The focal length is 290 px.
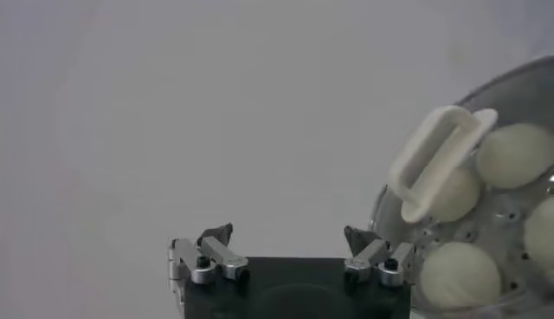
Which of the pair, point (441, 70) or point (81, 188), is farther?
point (441, 70)

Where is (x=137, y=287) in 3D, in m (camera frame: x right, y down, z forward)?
(-0.323, 0.288, 0.645)

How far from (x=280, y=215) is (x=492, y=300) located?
43.4 cm

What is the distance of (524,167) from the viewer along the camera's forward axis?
318 millimetres

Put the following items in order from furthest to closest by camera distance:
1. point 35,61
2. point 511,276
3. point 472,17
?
point 472,17 > point 35,61 > point 511,276

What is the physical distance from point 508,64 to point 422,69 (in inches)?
8.26

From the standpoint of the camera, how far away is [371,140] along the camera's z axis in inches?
25.97

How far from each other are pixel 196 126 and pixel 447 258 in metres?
0.529

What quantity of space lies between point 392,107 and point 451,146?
376 millimetres

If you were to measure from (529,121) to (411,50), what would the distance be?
1.240 ft

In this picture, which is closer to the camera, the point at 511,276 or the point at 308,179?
the point at 511,276

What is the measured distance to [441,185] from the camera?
0.290m

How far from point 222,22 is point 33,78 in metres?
0.417

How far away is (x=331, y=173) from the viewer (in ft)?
2.161

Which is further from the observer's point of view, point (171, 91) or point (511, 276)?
point (171, 91)

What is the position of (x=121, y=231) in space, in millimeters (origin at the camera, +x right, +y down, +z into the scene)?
(-353, 158, 637)

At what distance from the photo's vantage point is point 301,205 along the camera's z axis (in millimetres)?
658

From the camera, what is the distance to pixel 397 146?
662mm

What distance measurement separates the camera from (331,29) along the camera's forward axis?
0.650 m

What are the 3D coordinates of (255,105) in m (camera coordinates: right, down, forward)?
(-0.051, -0.125, 0.648)

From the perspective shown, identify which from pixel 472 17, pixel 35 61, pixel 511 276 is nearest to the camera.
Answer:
pixel 511 276

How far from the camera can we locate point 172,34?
24.77 inches

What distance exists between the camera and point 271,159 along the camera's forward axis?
2.140 ft
